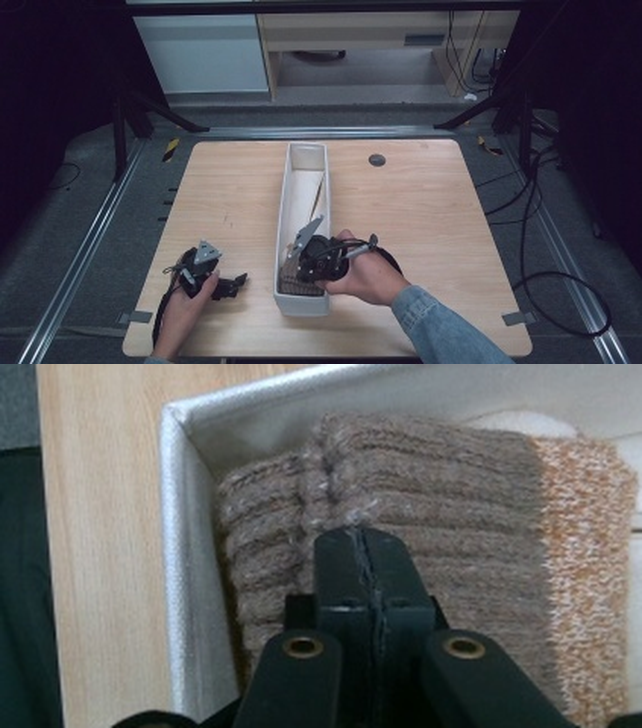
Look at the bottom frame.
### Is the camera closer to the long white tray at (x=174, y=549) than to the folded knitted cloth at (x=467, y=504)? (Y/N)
Y

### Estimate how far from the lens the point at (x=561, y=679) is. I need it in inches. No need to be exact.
~5 in

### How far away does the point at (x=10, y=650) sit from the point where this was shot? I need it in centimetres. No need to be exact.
~27 cm

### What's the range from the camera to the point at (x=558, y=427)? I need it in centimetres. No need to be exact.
~17 cm

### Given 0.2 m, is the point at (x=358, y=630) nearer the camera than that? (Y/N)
Y

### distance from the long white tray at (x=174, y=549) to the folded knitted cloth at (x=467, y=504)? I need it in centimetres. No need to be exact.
~8 cm

